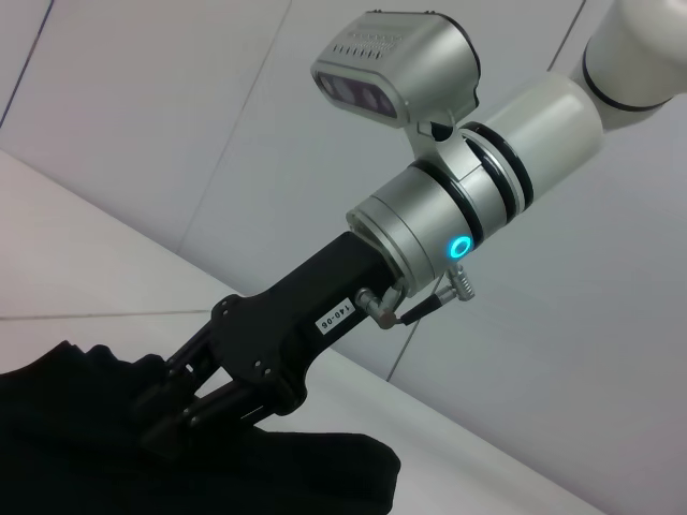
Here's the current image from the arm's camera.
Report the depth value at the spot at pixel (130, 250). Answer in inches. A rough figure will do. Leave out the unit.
34

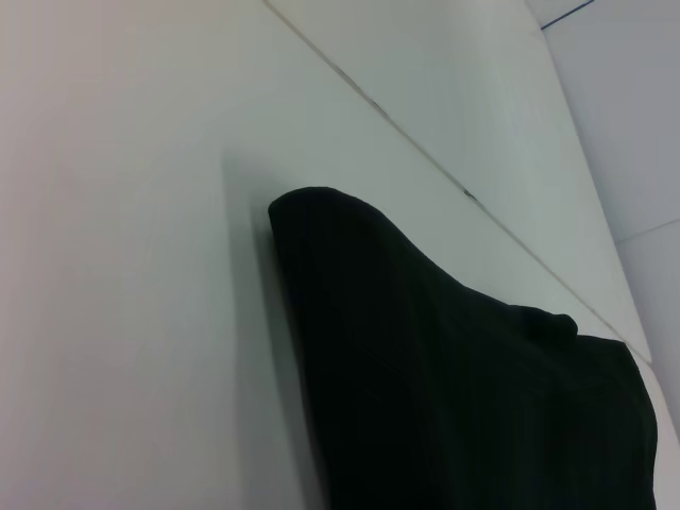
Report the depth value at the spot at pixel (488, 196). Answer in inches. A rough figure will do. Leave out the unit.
18

